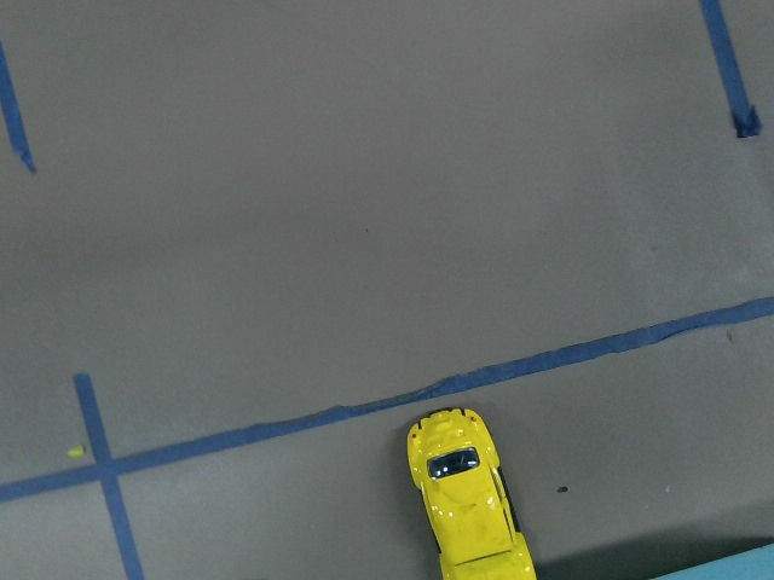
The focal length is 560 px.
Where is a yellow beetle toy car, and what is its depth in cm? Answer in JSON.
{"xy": [452, 453], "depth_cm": 28.9}
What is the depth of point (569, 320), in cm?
30.9
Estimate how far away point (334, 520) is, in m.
0.317
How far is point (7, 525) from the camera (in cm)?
32.7
